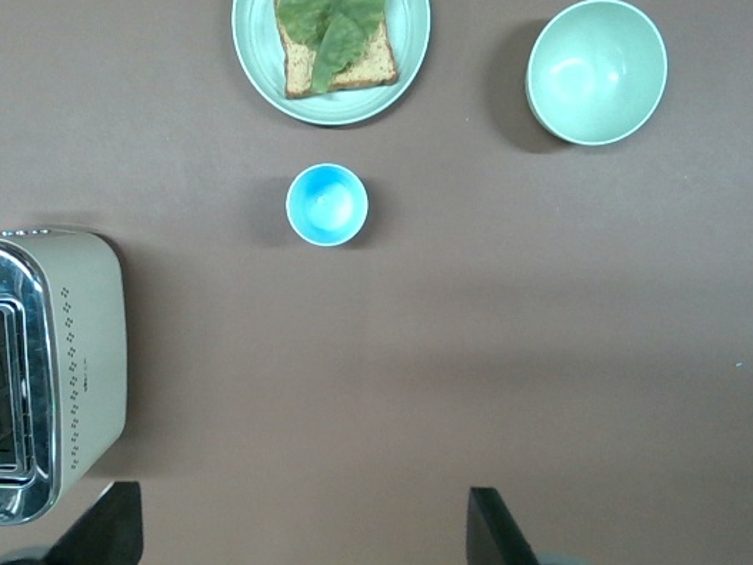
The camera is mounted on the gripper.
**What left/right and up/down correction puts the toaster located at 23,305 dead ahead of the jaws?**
Needs 244mm to the left and 40mm up to point at the toaster located at 23,305.

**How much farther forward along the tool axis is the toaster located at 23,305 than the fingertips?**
281mm ahead.

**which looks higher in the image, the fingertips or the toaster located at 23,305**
The toaster located at 23,305 is higher in the image.

